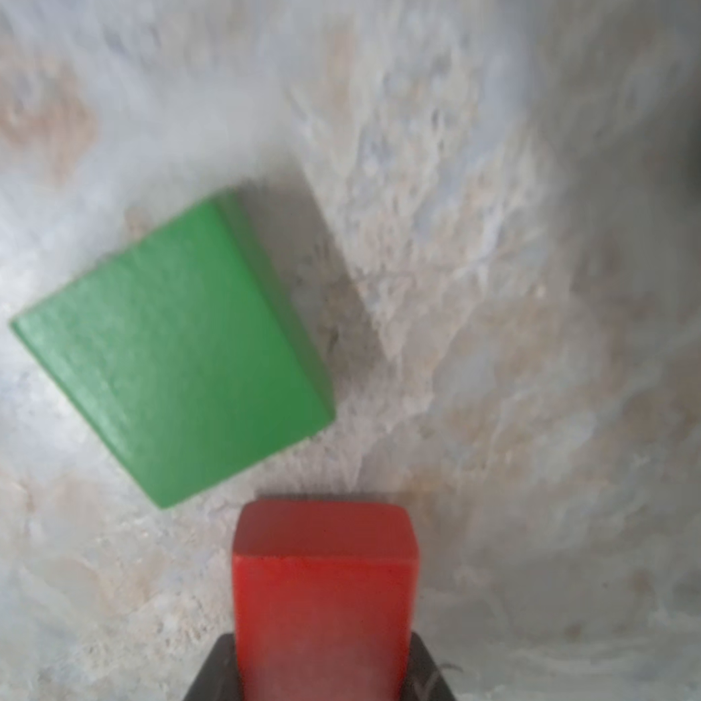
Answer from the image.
| horizontal and vertical fingertip correction for the red block at (322, 560) | right: 0.0 cm; up: 3.3 cm |
| jaw tip to the green square block at (170, 342) distance | 7.1 cm |
| camera-to-red block at (322, 560) distance | 7.2 cm |
